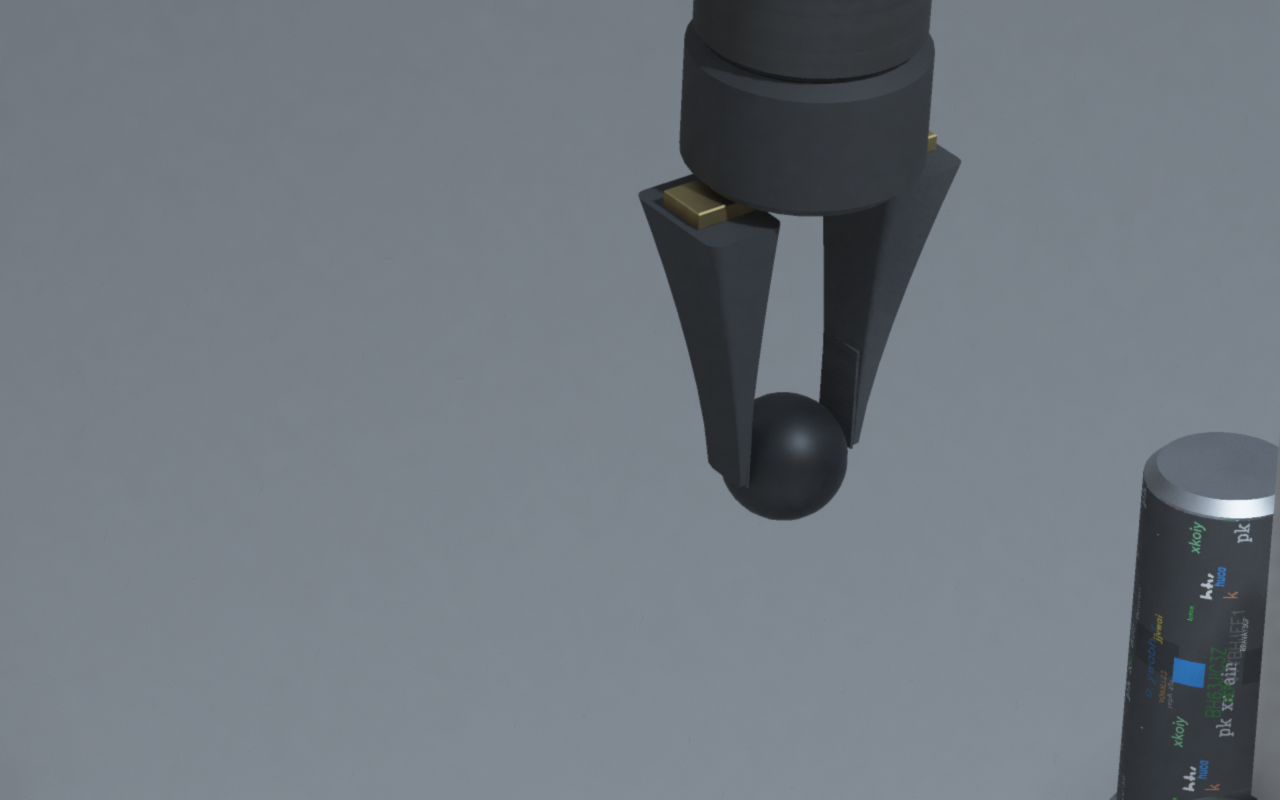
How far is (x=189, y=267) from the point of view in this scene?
3.98 m

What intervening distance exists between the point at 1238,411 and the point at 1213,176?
403mm

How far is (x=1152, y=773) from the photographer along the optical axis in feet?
5.44

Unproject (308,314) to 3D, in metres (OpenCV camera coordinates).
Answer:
(-0.257, -0.066, 3.917)

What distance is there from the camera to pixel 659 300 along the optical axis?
3952mm

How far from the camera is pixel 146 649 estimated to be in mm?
3478

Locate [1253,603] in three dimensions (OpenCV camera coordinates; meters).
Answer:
(0.197, 0.065, 1.622)

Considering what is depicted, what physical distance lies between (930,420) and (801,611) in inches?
11.82

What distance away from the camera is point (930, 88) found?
159.4cm

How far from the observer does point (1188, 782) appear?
165.4 cm

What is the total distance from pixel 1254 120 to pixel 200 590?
1.16m

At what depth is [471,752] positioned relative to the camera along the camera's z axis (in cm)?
337.4

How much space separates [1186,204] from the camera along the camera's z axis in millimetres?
4122

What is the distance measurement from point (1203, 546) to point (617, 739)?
1.80 m

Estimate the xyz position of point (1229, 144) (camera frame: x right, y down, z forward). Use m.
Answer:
(0.493, -0.213, 4.223)

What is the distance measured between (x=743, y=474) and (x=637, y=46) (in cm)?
273.0

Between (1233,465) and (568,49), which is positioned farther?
(568,49)

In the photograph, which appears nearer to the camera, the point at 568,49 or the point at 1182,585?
the point at 1182,585

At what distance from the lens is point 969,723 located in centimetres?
342.0

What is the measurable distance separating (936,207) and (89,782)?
70.07 inches
